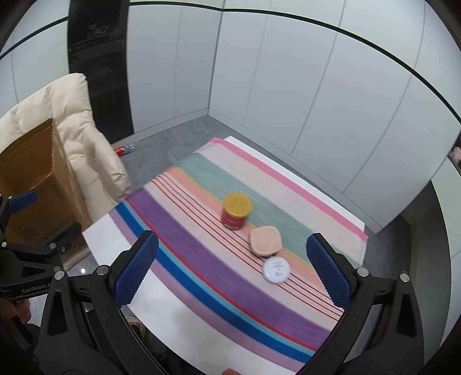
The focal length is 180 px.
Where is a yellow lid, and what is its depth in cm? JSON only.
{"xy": [235, 211], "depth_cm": 32.8}
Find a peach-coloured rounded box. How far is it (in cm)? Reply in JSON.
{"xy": [264, 241], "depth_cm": 32.6}
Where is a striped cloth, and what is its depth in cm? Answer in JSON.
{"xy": [202, 254], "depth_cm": 32.0}
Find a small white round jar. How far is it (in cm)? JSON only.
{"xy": [276, 270], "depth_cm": 30.1}
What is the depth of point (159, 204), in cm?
37.7
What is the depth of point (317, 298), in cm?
27.6
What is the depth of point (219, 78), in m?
1.315
